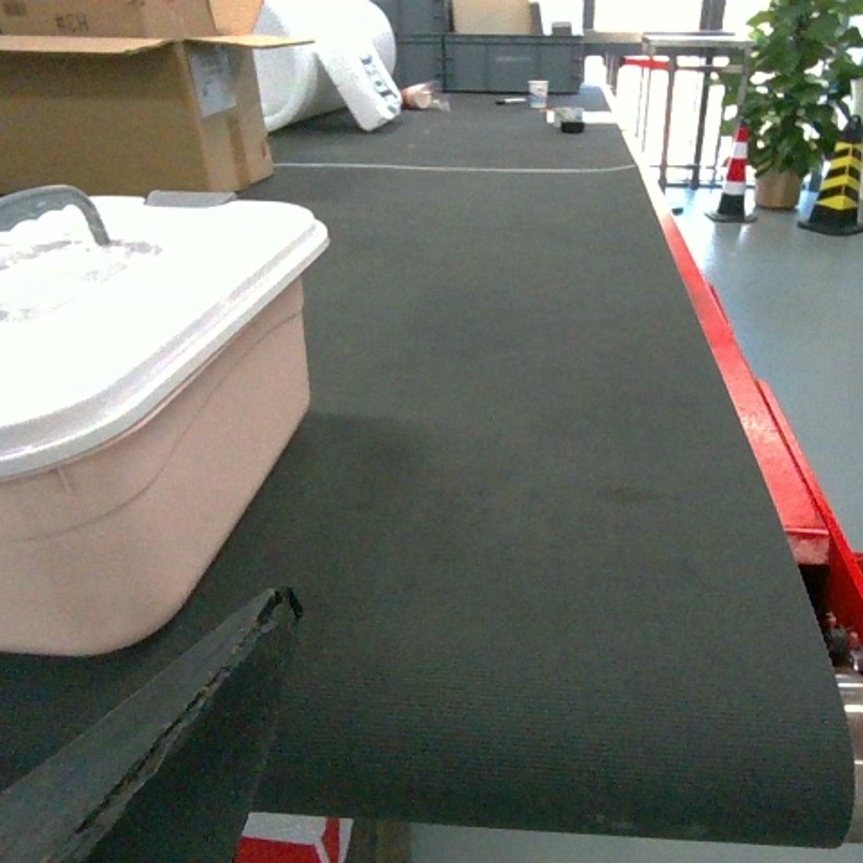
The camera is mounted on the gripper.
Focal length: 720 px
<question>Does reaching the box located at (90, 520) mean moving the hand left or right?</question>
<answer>left</answer>
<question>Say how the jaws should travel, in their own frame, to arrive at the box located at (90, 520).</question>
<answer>194 mm to the left, then 110 mm down, then 169 mm forward</answer>
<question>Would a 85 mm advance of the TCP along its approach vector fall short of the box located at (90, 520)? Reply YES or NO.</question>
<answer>YES</answer>
